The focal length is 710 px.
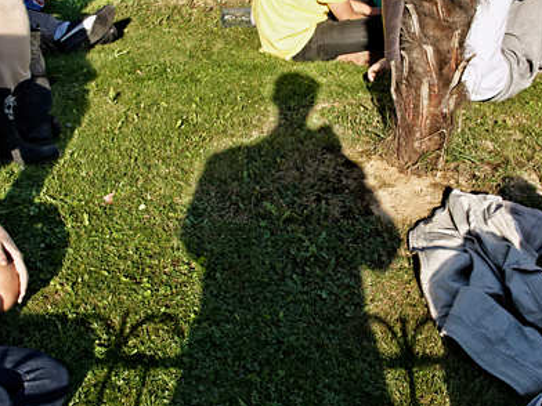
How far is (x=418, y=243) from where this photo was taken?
3868 millimetres

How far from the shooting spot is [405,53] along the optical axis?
4.12 metres

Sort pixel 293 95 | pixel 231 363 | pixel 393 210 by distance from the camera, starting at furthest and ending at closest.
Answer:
pixel 293 95
pixel 393 210
pixel 231 363

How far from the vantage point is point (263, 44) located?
6.23 meters

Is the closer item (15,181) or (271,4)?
(15,181)

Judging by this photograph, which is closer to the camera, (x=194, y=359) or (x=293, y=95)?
(x=194, y=359)

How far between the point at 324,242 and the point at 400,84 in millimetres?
1090

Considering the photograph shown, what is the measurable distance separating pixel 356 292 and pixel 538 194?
1.49 meters

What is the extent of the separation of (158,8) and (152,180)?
3.45m

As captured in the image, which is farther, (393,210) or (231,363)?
(393,210)

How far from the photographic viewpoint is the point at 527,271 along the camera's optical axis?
11.6 ft

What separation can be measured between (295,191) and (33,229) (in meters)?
1.56

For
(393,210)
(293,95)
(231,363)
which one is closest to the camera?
(231,363)

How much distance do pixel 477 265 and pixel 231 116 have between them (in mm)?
2262

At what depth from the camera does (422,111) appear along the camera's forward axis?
423cm

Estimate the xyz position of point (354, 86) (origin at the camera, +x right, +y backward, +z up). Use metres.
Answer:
(0.66, -5.54, 0.92)

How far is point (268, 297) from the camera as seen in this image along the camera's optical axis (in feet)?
11.9

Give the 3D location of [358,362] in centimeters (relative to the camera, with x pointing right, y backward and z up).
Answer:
(41, -330, -74)

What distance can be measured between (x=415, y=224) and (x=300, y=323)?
1033 mm

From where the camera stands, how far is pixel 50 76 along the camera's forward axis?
6.04m

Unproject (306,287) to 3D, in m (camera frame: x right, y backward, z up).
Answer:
(0.19, -3.70, -0.44)

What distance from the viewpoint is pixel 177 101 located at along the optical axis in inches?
214

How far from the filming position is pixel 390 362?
130 inches
